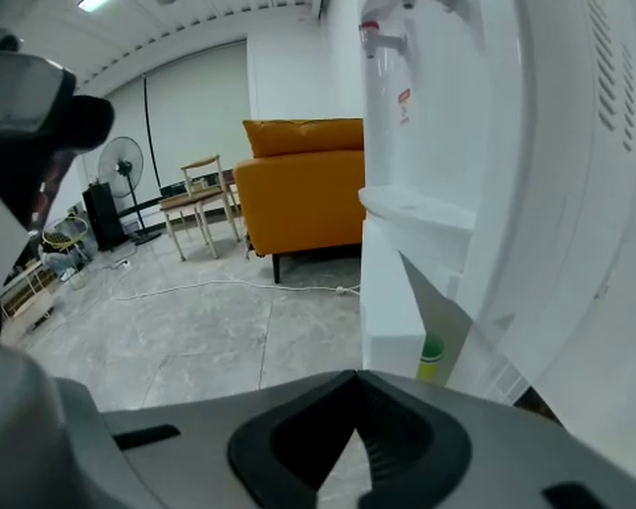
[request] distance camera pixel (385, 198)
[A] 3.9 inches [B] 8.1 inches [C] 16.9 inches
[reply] [B]
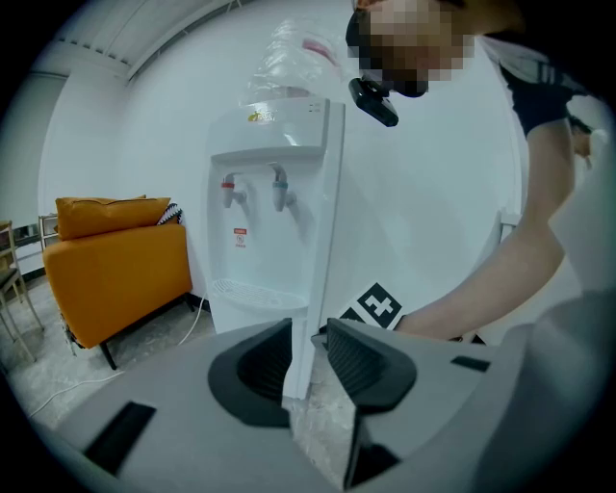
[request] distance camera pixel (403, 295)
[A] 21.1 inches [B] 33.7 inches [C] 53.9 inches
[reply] [A]
